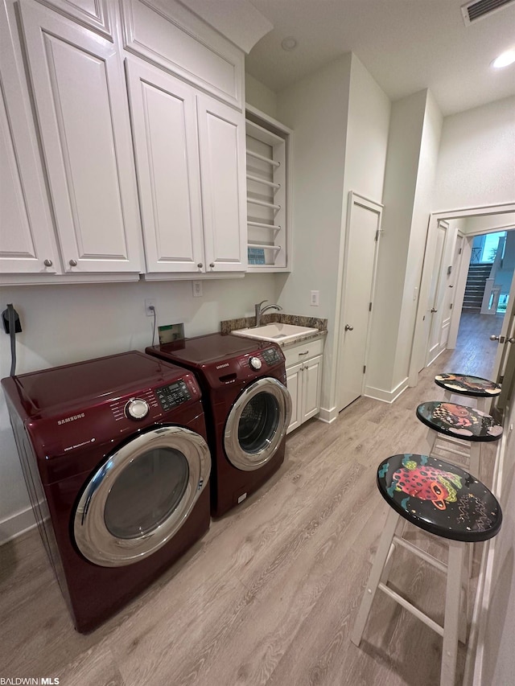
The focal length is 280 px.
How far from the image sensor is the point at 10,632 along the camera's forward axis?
118 centimetres

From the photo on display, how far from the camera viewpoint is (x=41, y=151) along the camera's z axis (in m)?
1.15

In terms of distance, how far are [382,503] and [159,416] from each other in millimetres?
1542

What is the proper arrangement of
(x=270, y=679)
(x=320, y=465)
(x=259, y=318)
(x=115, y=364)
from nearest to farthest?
(x=270, y=679) < (x=115, y=364) < (x=320, y=465) < (x=259, y=318)

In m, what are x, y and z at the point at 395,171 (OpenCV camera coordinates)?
(1.34, -1.67, 2.75)

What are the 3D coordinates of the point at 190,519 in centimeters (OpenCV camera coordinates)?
(-34, 89, 142)

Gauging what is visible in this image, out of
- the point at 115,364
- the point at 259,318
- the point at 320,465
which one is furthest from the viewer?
the point at 259,318

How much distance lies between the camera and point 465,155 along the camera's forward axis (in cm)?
285

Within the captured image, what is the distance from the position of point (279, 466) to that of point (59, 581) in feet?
4.41

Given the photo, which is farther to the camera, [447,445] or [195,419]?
[447,445]

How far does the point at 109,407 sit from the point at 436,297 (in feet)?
14.5

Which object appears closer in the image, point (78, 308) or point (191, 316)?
point (78, 308)

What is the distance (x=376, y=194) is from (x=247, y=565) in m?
3.12

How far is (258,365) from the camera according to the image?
1652 millimetres

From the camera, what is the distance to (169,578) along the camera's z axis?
1379 mm

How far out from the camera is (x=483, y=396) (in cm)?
169

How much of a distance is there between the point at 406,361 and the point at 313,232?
79.1 inches

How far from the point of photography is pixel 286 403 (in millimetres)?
1865

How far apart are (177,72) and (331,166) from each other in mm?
1269

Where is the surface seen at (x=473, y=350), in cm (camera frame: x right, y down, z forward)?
(388, 13, 506)

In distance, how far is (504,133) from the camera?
8.52ft

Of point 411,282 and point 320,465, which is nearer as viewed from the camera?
point 320,465

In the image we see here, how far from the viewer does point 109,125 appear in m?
1.30
